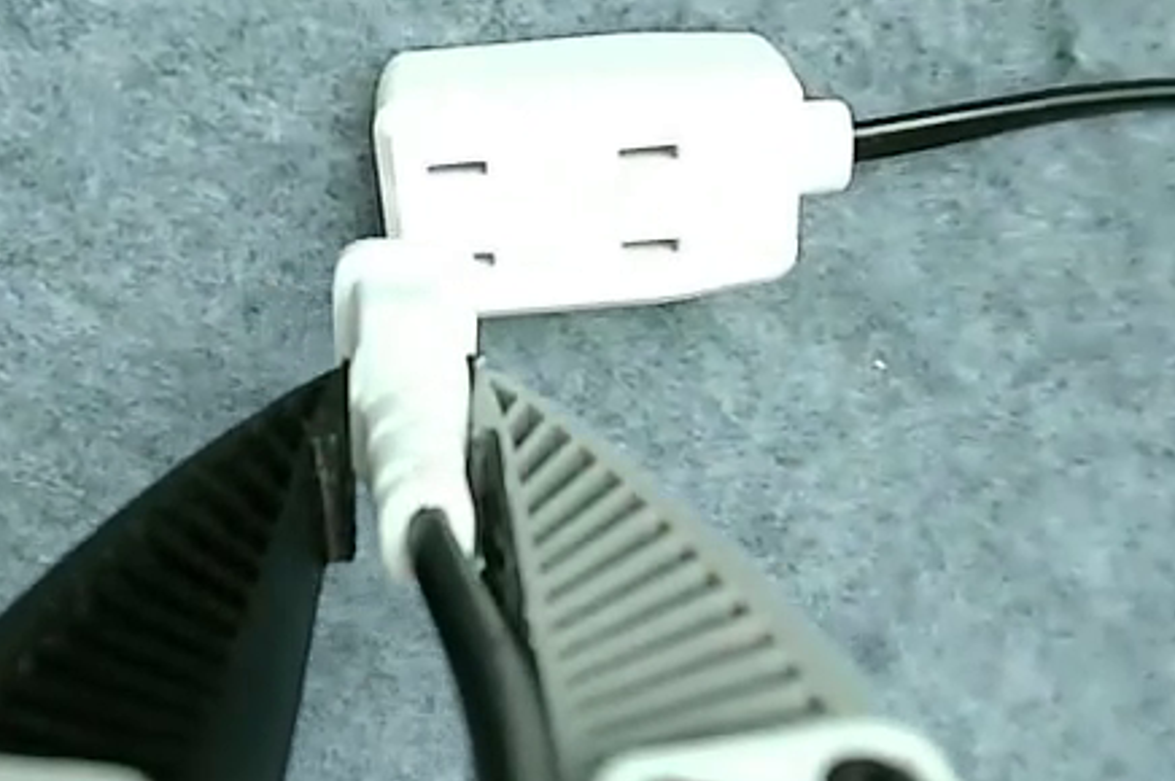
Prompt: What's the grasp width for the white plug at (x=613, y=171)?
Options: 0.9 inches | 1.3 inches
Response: 1.3 inches

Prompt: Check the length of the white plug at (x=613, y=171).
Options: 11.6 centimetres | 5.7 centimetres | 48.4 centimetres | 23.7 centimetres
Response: 5.7 centimetres

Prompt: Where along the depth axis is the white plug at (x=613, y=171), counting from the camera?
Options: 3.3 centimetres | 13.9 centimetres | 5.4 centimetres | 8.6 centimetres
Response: 13.9 centimetres

